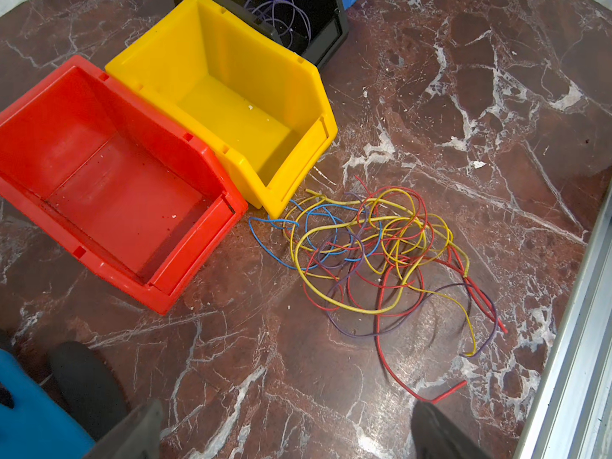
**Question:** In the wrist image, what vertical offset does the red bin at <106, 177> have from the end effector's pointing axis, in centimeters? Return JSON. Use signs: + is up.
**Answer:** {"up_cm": 2.1}

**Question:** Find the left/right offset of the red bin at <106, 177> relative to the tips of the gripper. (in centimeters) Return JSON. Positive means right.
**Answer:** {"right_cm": -18.4}

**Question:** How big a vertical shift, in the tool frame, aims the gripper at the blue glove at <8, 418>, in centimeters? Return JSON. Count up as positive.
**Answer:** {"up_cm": -10.7}

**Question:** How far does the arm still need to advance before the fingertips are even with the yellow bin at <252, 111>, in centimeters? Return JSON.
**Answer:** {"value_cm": 30.9}

